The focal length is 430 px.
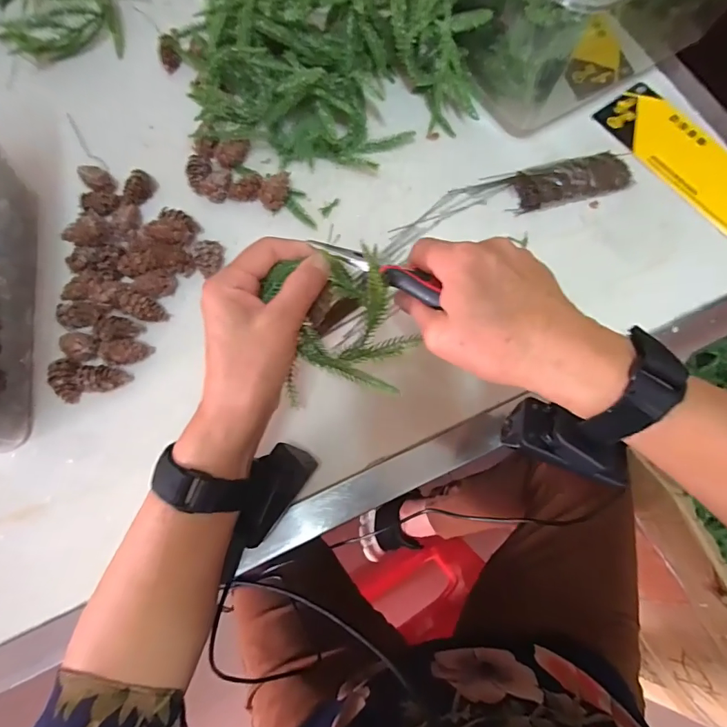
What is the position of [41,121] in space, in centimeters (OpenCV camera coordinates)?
(-32.2, -24.3, 43.5)

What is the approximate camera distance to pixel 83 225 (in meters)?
0.36

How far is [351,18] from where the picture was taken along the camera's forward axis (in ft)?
1.37

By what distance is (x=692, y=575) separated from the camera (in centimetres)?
58.7

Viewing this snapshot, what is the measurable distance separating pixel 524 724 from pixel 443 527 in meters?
0.47

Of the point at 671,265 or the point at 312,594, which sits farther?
the point at 312,594

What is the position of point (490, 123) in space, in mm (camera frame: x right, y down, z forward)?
(129, -244, 443)

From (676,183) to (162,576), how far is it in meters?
0.55

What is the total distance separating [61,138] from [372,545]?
75.1 centimetres

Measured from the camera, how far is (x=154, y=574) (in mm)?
257

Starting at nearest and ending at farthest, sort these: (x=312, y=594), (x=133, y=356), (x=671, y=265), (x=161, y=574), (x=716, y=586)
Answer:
(x=161, y=574) < (x=133, y=356) < (x=671, y=265) < (x=312, y=594) < (x=716, y=586)

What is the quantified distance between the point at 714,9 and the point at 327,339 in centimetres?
50.5

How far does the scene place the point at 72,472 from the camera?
34.0 cm

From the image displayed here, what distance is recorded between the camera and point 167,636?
260 mm

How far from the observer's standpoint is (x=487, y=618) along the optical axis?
0.52 meters

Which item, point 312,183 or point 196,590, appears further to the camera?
point 312,183

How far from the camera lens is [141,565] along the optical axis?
25.8 centimetres

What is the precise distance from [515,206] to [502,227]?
0.03 m

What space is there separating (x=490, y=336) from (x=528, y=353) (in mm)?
21

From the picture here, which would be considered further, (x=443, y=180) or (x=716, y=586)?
(x=716, y=586)

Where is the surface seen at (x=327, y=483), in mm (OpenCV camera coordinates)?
(-27, 93, 334)

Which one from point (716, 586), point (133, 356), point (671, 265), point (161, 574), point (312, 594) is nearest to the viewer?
point (161, 574)

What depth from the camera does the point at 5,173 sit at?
37.0 cm
